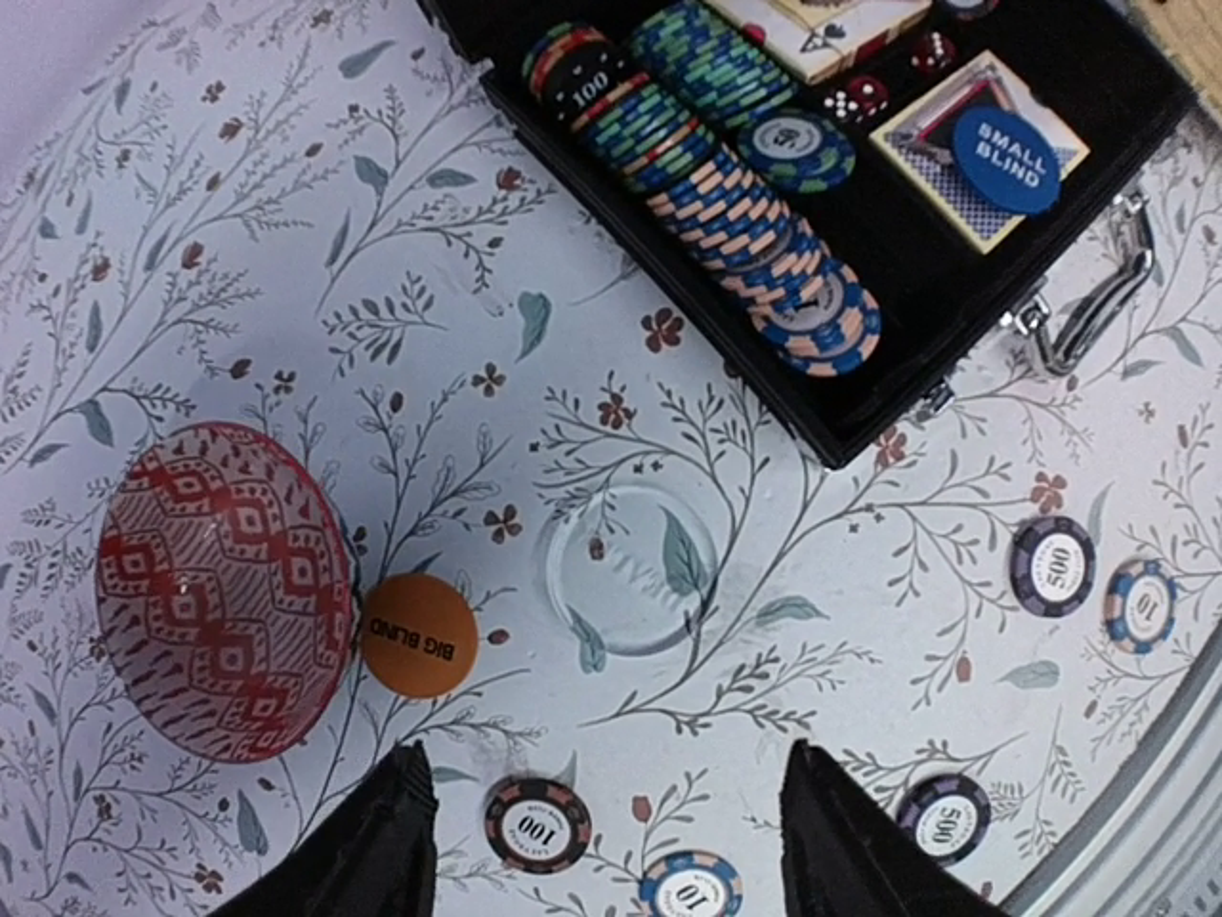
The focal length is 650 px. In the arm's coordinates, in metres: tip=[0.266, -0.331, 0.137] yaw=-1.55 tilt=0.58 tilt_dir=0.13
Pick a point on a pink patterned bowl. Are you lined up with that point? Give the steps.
Pink patterned bowl: at (222, 562)
Going straight down, the gripper lands at: (634, 646)
Error right in the image ≈ -0.167 m
Error up in the image ≈ 0.024 m
Image right, in the arm's axes = (cos(yaw), sin(yaw)) = (cos(-1.55), sin(-1.55)) = (0.021, -1.000)
Image up, in the arm's axes = (-sin(yaw), cos(yaw)) = (1.000, 0.021)
Move = error right * image right + error up * image up = -0.167 * (0.021, -1.000) + 0.024 * (1.000, 0.021) = (0.020, 0.168) m
Target = tip + move = (0.266, -0.331) + (0.020, 0.168) = (0.286, -0.163) m
Distance to move = sqrt(0.020^2 + 0.168^2) = 0.169 m
Lined up (within 0.02 m)? 0.169 >= 0.02, so no
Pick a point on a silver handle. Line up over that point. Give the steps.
Silver handle: at (1058, 358)
Going straight down, the gripper lands at: (634, 646)
Error right in the image ≈ 0.175 m
Error up in the image ≈ 0.104 m
Image right, in the arm's axes = (cos(yaw), sin(yaw)) = (cos(-1.55), sin(-1.55)) = (0.021, -1.000)
Image up, in the arm's axes = (-sin(yaw), cos(yaw)) = (1.000, 0.021)
Move = error right * image right + error up * image up = 0.175 * (0.021, -1.000) + 0.104 * (1.000, 0.021) = (0.108, -0.173) m
Target = tip + move = (0.266, -0.331) + (0.108, -0.173) = (0.374, -0.504) m
Distance to move = sqrt(0.108^2 + (-0.173)^2) = 0.204 m
Lined up to begin with (within 0.02 m)? 0.204 >= 0.02, so no
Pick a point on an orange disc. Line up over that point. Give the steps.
Orange disc: at (417, 631)
Going straight down, the gripper lands at: (634, 646)
Error right in the image ≈ -0.081 m
Error up in the image ≈ 0.003 m
Image right, in the arm's axes = (cos(yaw), sin(yaw)) = (cos(-1.55), sin(-1.55)) = (0.021, -1.000)
Image up, in the arm's axes = (-sin(yaw), cos(yaw)) = (1.000, 0.021)
Move = error right * image right + error up * image up = -0.081 * (0.021, -1.000) + 0.003 * (1.000, 0.021) = (0.001, 0.081) m
Target = tip + move = (0.266, -0.331) + (0.001, 0.081) = (0.267, -0.250) m
Distance to move = sqrt(0.001^2 + 0.081^2) = 0.081 m
Lined up to begin with (within 0.02 m)? 0.081 >= 0.02, so no
